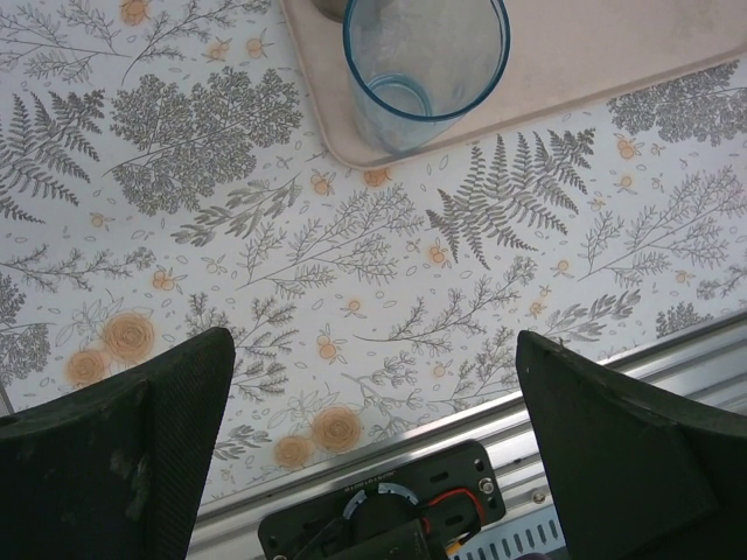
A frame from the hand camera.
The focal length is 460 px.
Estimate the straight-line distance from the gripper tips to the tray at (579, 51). Roughly 346 millimeters.
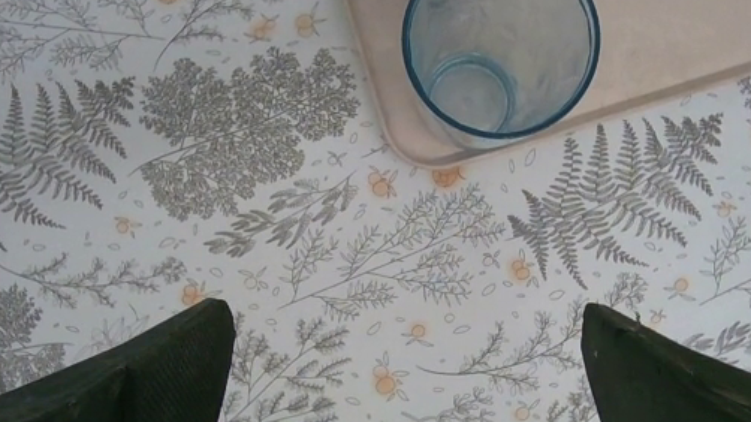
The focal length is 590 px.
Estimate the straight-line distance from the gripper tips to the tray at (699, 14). Roughly 345 millimeters.
